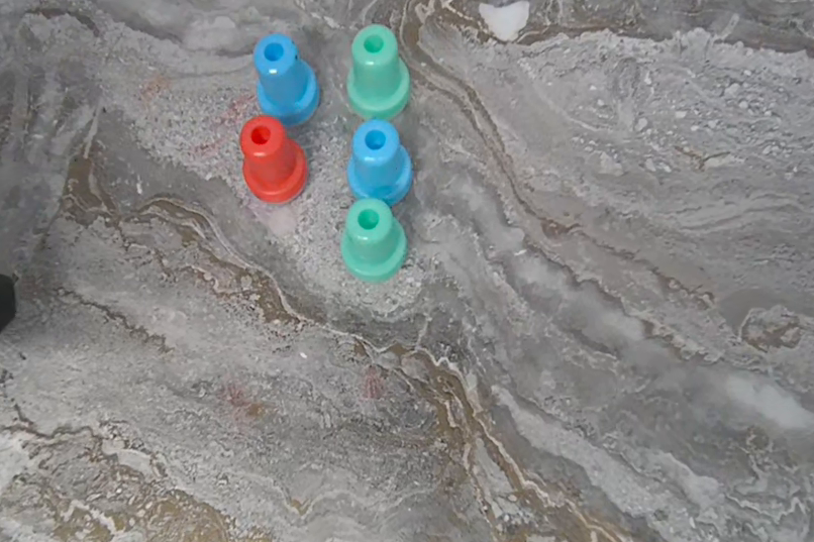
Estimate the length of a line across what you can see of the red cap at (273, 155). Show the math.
Real size: about 3.2 cm
Edge pixels: (270, 117), (278, 203)
Apparent size = sqrt((278 - 270)^2 + (203 - 117)^2) = 86 px
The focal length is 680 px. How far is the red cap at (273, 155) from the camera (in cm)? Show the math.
Depth = focal length * real size / apparent size = 680 * 3.2 / 86 = 25.3 cm
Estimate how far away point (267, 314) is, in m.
0.280
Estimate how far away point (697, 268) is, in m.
0.264
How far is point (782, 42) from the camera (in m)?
0.277
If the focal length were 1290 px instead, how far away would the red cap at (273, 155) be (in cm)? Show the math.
Depth = focal length * real size / apparent size = 1290 * 3.2 / 86 = 48.0 cm
